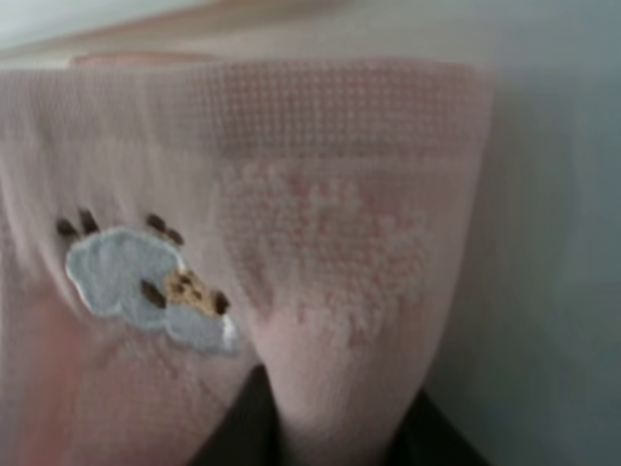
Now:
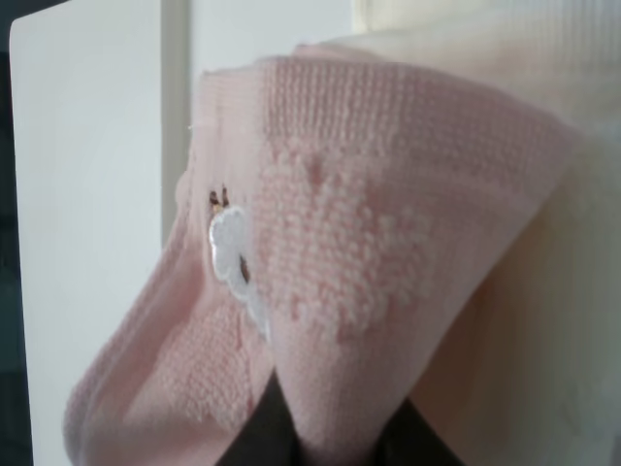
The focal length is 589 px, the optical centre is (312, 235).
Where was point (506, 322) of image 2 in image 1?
out of view
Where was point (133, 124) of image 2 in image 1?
out of view
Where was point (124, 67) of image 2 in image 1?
out of view
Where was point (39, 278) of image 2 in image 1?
out of view
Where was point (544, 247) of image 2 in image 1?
out of view
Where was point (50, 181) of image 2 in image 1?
out of view
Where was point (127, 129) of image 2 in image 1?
out of view
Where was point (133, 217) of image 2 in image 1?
out of view
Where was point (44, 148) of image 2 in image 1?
out of view
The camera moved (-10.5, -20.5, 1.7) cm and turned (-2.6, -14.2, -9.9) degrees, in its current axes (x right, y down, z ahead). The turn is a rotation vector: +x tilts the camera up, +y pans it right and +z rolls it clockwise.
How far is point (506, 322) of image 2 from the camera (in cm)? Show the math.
Match in image 1: out of view, so can't triangulate
Depth ≈ 15.4 cm
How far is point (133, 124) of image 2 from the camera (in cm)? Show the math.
Match in image 1: out of view, so can't triangulate
Depth ≈ 34.0 cm
